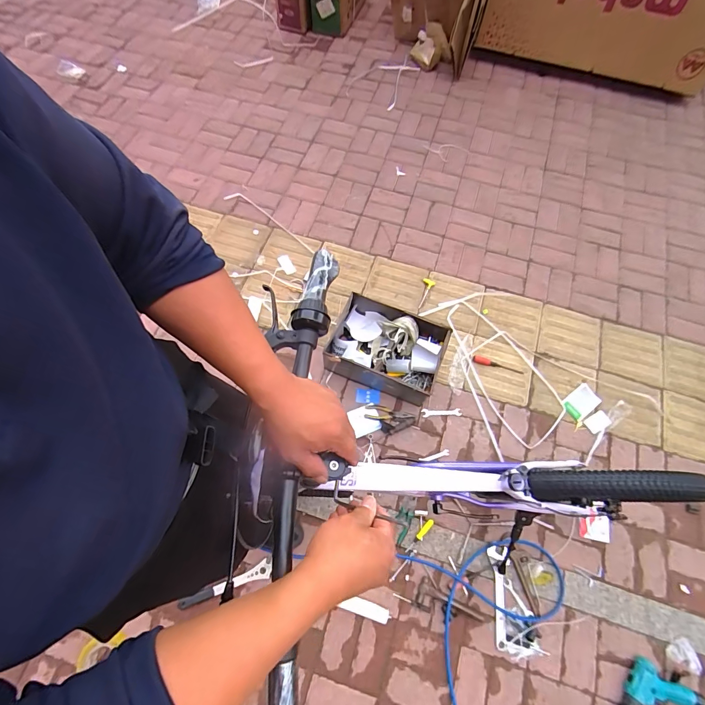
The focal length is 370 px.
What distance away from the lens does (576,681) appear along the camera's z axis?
3.559 ft

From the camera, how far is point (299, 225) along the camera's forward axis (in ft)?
5.679

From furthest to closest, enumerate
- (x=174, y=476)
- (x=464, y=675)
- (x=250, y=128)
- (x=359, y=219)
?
(x=250, y=128) → (x=359, y=219) → (x=464, y=675) → (x=174, y=476)

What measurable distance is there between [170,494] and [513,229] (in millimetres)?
1845

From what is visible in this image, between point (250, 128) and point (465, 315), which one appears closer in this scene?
point (465, 315)

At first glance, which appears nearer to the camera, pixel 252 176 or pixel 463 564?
pixel 463 564

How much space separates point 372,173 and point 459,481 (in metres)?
1.615

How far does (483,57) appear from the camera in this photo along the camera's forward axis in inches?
83.69

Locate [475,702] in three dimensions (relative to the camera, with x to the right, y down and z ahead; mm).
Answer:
(354, 1006, 1054)

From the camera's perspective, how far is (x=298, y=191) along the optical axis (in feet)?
5.908

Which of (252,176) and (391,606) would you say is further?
(252,176)

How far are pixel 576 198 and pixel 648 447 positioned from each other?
48.74 inches

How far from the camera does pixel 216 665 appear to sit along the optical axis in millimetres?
288

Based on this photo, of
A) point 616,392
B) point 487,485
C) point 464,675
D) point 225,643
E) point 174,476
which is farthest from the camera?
point 616,392

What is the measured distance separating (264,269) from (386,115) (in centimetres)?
117.3

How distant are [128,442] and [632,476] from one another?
0.943 meters

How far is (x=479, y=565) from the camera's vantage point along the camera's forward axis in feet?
3.894

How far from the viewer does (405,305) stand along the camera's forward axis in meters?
1.570

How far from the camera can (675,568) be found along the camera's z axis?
3.969ft

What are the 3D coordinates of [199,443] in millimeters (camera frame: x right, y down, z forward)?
(-156, 93, 380)

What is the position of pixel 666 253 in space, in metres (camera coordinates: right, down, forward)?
(1.472, -0.461, 1.742)

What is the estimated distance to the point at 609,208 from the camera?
6.087 feet
